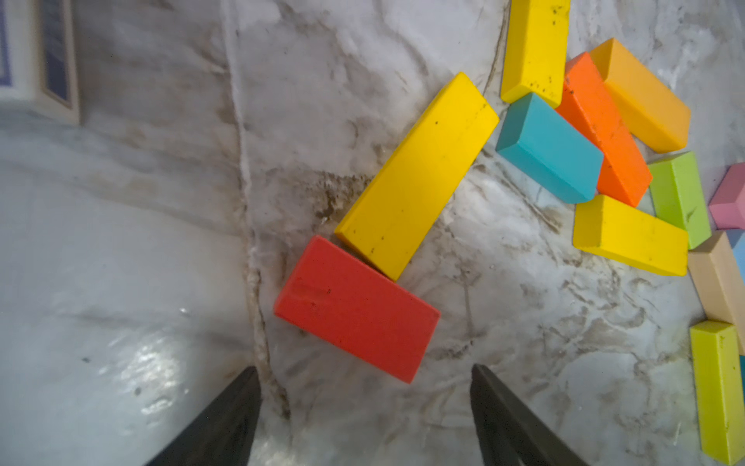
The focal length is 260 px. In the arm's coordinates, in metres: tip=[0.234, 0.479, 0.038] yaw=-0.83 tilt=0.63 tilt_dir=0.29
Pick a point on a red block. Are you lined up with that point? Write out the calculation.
Red block: pixel (337, 298)
Spot straight below the gripper: (356, 363)
Error right in the image ≈ -0.012 m
Error up in the image ≈ 0.027 m
Image right, in the arm's axes = (cos(yaw), sin(yaw)) = (cos(-0.83), sin(-0.83)) = (0.675, -0.738)
Image up, in the arm's axes = (-sin(yaw), cos(yaw)) = (0.738, 0.675)
Move = error right × image right + error up × image up = -0.012 × (0.675, -0.738) + 0.027 × (0.738, 0.675) = (0.012, 0.027) m
Goal = tip + move = (0.234, 0.479) + (0.012, 0.027) = (0.246, 0.506) m
Length of the move = √(0.012² + 0.027²) = 0.030 m
Lined up (within 0.02 m)? 0.030 ≥ 0.02, so no
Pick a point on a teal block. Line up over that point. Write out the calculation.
Teal block: pixel (541, 144)
Spot straight below the gripper: (356, 363)
Error right in the image ≈ 0.094 m
Error up in the image ≈ 0.096 m
Image right, in the arm's axes = (cos(yaw), sin(yaw)) = (cos(-0.83), sin(-0.83)) = (0.675, -0.738)
Image up, in the arm's axes = (-sin(yaw), cos(yaw)) = (0.738, 0.675)
Move = error right × image right + error up × image up = 0.094 × (0.675, -0.738) + 0.096 × (0.738, 0.675) = (0.134, -0.005) m
Goal = tip + move = (0.234, 0.479) + (0.134, -0.005) = (0.368, 0.474) m
Length of the move = √(0.134² + (-0.005)²) = 0.134 m
Lined up to begin with (within 0.02 m)? 0.134 ≥ 0.02, so no
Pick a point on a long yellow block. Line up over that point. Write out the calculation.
Long yellow block: pixel (386, 224)
Spot straight below the gripper: (356, 363)
Error right in the image ≈ 0.007 m
Error up in the image ≈ 0.054 m
Image right, in the arm's axes = (cos(yaw), sin(yaw)) = (cos(-0.83), sin(-0.83)) = (0.675, -0.738)
Image up, in the arm's axes = (-sin(yaw), cos(yaw)) = (0.738, 0.675)
Move = error right × image right + error up × image up = 0.007 × (0.675, -0.738) + 0.054 × (0.738, 0.675) = (0.045, 0.031) m
Goal = tip + move = (0.234, 0.479) + (0.045, 0.031) = (0.279, 0.510) m
Length of the move = √(0.045² + 0.031²) = 0.055 m
Lined up to begin with (within 0.02 m)? 0.055 ≥ 0.02, so no
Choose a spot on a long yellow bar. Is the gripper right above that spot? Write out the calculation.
Long yellow bar: pixel (539, 18)
Spot straight below the gripper: (356, 363)
Error right in the image ≈ 0.095 m
Error up in the image ≈ 0.160 m
Image right, in the arm's axes = (cos(yaw), sin(yaw)) = (cos(-0.83), sin(-0.83)) = (0.675, -0.738)
Image up, in the arm's axes = (-sin(yaw), cos(yaw)) = (0.738, 0.675)
Move = error right × image right + error up × image up = 0.095 × (0.675, -0.738) + 0.160 × (0.738, 0.675) = (0.182, 0.038) m
Goal = tip + move = (0.234, 0.479) + (0.182, 0.038) = (0.416, 0.517) m
Length of the move = √(0.182² + 0.038²) = 0.186 m
Lined up (within 0.02 m)? 0.186 ≥ 0.02, so no
